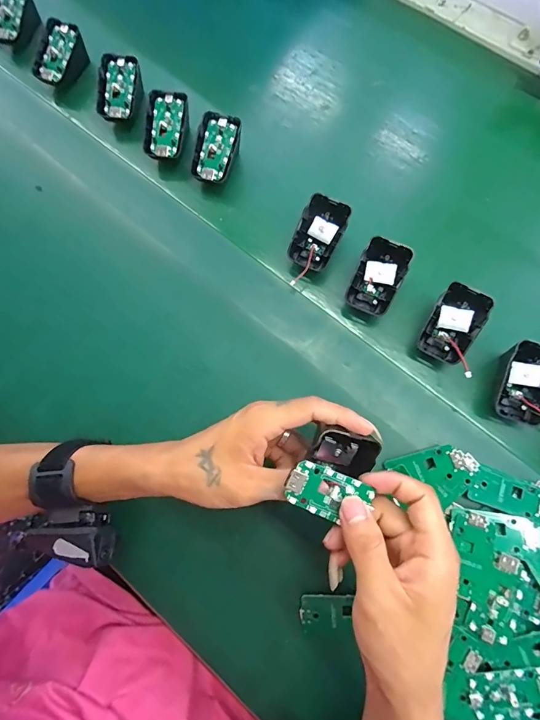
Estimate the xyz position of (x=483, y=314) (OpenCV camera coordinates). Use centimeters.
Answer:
(19.1, -4.1, 33.8)

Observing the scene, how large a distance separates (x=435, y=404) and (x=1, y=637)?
0.469m

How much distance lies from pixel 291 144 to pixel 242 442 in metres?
0.364

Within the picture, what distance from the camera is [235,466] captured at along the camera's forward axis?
0.257 meters

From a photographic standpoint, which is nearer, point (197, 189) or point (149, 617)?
point (149, 617)

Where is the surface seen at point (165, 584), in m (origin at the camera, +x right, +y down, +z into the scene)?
(-0.094, 0.202, 0.340)

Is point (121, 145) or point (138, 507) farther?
point (121, 145)

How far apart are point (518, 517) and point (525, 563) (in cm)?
3.3

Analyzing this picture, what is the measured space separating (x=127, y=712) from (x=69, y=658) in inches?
2.97

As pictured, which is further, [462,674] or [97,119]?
[97,119]

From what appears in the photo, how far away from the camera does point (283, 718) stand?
28.8cm

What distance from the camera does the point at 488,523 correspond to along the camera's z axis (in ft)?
0.991

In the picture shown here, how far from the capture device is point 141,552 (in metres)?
0.340

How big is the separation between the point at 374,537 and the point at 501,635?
0.509ft

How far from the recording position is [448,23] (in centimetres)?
47.9

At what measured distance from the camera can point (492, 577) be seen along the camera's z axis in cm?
29.2

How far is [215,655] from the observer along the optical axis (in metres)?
0.322

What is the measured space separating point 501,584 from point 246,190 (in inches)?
17.48

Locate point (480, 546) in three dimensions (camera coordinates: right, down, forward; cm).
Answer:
(16.6, 14.8, 29.9)

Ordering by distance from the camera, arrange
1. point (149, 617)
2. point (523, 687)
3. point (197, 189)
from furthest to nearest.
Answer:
point (197, 189) > point (149, 617) > point (523, 687)

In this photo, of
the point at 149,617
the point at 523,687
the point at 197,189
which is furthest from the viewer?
the point at 197,189

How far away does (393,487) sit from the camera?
252mm

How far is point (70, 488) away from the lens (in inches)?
10.99
